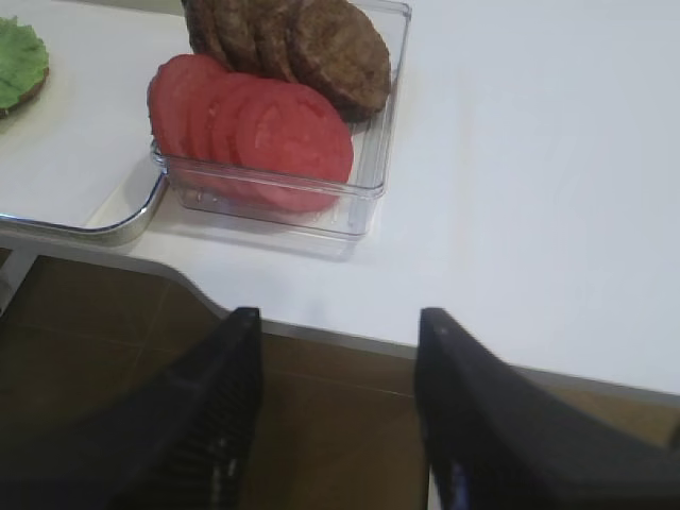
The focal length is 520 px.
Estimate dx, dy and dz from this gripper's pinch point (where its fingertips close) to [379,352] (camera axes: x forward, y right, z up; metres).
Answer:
(0.164, 0.021, -0.037)

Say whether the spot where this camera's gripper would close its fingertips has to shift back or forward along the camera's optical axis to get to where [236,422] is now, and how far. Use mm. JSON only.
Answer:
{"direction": "back", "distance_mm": 26}

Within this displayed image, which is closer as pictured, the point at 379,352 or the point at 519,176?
the point at 379,352

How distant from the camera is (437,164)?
1.189 ft

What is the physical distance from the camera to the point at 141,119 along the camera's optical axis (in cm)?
36.6

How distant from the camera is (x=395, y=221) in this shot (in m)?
0.331

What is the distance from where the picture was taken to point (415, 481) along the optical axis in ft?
3.288

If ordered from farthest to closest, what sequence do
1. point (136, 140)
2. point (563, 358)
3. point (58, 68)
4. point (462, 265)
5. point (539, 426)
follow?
point (58, 68) → point (136, 140) → point (462, 265) → point (563, 358) → point (539, 426)

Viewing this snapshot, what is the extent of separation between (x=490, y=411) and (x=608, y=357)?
0.247 m

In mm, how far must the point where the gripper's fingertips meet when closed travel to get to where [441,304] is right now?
185

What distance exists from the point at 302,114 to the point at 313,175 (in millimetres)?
40

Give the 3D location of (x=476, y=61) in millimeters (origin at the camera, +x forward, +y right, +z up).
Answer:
(433, 111, 148)

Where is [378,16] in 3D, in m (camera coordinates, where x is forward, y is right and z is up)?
(0.392, 0.027, 0.168)

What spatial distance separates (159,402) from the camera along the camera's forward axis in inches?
2.98

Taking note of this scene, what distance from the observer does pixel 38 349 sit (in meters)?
1.112

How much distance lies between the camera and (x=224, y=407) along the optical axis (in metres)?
0.088

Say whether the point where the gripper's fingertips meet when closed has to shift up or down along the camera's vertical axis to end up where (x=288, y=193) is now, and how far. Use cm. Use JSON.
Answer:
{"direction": "up", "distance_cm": 5.2}

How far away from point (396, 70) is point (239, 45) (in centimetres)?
12.0

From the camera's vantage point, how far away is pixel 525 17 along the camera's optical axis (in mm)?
474

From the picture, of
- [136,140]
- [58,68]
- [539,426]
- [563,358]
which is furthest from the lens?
[58,68]

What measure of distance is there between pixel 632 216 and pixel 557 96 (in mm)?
121

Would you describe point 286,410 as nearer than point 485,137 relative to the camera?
No

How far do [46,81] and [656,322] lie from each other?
43.6 cm

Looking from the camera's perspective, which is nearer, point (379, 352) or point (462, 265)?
point (379, 352)

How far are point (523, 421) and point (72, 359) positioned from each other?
47.68 inches

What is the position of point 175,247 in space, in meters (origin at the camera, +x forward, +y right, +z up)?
(0.309, -0.099, -0.005)

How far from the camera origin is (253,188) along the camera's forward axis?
0.980 ft
